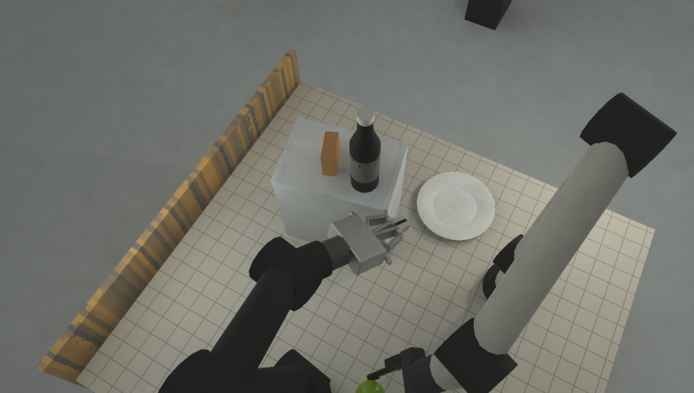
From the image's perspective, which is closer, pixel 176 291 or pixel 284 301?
pixel 284 301

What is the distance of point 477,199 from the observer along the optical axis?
55.86 inches

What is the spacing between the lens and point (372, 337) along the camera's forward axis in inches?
49.51

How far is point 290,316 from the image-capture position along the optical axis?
50.65 inches

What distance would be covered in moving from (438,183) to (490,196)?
140 mm

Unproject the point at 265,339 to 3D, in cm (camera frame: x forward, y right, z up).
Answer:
(75.0, -11.4, -20.0)

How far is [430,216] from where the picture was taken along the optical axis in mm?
1394

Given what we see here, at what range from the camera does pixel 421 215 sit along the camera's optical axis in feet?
4.562

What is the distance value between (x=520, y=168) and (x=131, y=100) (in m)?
1.780

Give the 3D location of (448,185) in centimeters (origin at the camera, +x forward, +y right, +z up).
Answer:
(144.1, 27.4, 3.0)

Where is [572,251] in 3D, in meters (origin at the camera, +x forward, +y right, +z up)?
(0.803, 0.338, -0.083)

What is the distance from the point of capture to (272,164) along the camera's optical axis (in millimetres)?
1495

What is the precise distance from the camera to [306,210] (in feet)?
3.993

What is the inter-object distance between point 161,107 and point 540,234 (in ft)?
6.783

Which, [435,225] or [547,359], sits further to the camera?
[435,225]

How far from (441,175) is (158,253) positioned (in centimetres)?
76.3

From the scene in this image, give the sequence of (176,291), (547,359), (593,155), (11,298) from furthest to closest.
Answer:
(11,298) > (176,291) > (547,359) > (593,155)

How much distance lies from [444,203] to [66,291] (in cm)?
151.5

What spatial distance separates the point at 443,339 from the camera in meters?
1.252

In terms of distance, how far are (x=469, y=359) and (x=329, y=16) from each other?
2.252 metres

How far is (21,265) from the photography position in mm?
2109

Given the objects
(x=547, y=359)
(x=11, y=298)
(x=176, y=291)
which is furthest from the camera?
(x=11, y=298)
